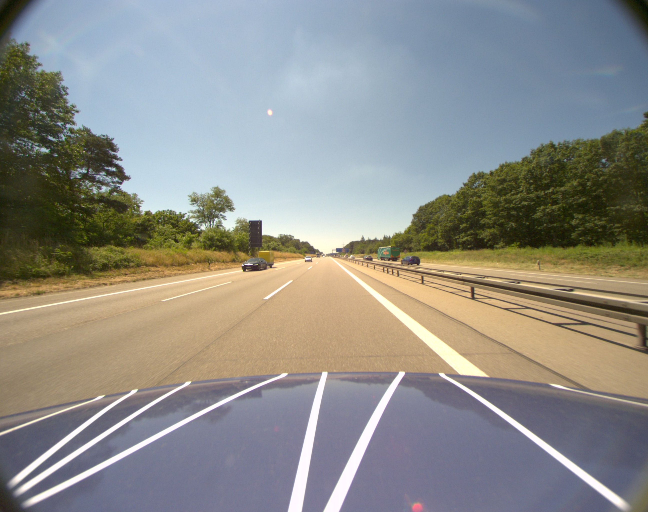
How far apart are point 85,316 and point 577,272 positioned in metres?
34.3

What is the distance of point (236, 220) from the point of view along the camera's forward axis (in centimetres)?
6048

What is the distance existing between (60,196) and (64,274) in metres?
11.1

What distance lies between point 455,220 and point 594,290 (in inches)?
2284

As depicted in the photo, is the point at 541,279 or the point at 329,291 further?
the point at 541,279

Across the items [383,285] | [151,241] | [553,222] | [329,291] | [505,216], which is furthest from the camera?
[505,216]

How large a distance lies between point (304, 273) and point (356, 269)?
5984 millimetres

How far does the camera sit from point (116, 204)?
2508 cm

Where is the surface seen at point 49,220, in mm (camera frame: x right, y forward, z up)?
(-18598, 15336, 2551)

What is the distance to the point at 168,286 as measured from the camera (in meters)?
13.7

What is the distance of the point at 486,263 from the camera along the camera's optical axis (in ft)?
116

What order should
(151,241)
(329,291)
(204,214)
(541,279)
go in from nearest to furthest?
(329,291)
(541,279)
(151,241)
(204,214)

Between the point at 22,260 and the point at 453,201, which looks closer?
the point at 22,260

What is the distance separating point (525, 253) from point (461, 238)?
3597 cm

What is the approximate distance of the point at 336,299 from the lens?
8326mm

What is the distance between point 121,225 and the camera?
3134cm

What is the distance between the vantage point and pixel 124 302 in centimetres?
899

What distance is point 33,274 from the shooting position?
12.1m

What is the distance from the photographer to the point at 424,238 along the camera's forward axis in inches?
3017

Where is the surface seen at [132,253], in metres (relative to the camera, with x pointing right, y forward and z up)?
(-16.56, 19.57, 0.42)

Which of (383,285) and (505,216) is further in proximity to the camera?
(505,216)

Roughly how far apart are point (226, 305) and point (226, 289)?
428 cm

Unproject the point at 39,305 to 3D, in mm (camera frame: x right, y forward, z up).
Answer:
(-11270, 8958, -1840)
